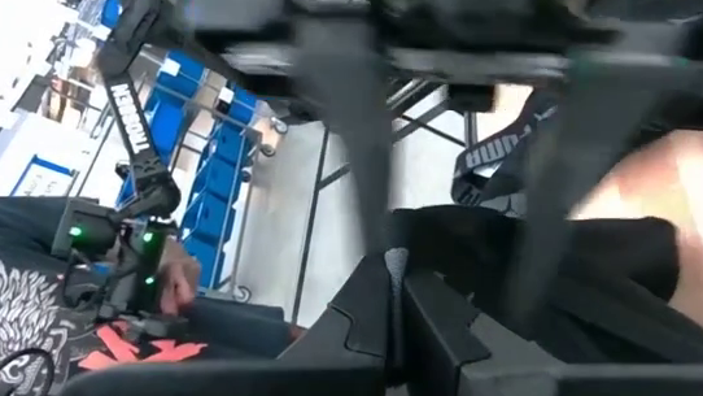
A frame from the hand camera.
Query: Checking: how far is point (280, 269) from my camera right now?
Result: 2.825 m.
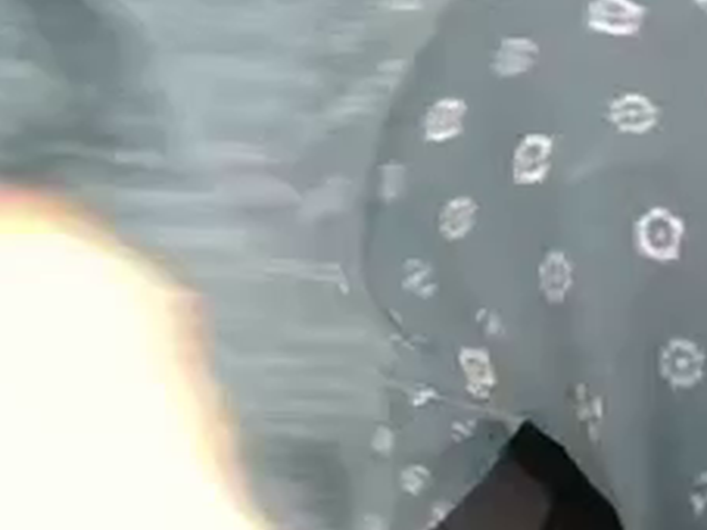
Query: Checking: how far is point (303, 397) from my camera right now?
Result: 0.268 m.
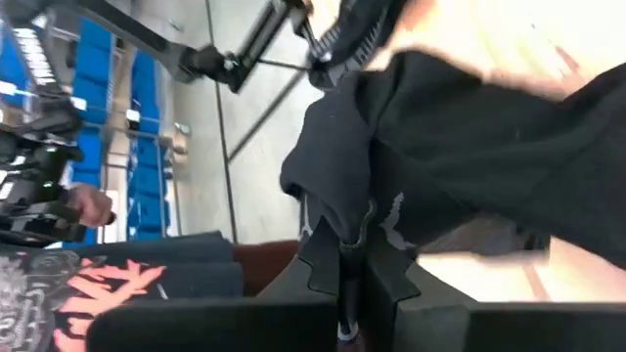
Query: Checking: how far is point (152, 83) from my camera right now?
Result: 3.901 m.
